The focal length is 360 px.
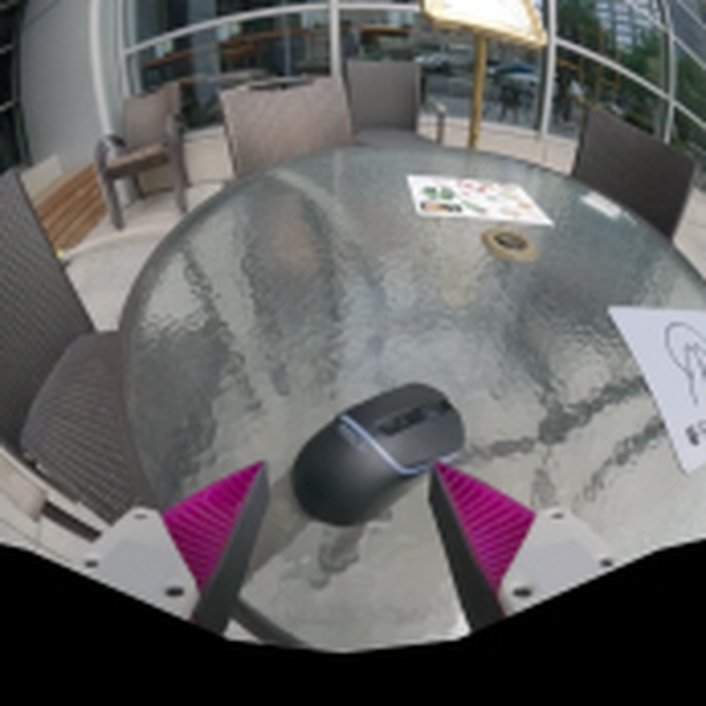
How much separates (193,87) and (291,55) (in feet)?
3.062

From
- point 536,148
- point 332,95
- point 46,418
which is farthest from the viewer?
point 536,148

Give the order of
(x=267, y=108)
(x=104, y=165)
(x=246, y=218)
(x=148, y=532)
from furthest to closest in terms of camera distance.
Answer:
(x=104, y=165) > (x=267, y=108) > (x=246, y=218) > (x=148, y=532)

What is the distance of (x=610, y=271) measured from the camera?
0.376 meters

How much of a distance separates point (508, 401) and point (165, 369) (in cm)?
28.5

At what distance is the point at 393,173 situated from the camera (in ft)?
1.857

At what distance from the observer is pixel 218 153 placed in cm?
239.4

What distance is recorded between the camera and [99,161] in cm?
168.6

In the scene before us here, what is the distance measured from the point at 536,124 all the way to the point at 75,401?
11.792 feet

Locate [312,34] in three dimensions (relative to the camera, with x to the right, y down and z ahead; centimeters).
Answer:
(-30.5, -250.2, 194.7)

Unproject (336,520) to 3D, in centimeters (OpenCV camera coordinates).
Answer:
(-0.9, 9.9, 19.5)

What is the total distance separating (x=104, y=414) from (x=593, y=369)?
0.848 m

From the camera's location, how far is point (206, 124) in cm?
255.0

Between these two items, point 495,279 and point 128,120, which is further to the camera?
point 128,120

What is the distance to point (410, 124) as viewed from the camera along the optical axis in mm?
2097

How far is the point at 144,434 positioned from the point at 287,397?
11.8 centimetres

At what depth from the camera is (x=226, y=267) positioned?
0.382 meters

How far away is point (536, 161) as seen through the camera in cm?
247.1

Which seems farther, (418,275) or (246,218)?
(246,218)

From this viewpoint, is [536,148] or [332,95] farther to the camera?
[536,148]

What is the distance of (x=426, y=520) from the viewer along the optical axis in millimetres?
201

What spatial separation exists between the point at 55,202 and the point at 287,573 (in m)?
2.921

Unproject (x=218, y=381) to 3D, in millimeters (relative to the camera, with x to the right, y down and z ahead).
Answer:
(-108, 24, 273)
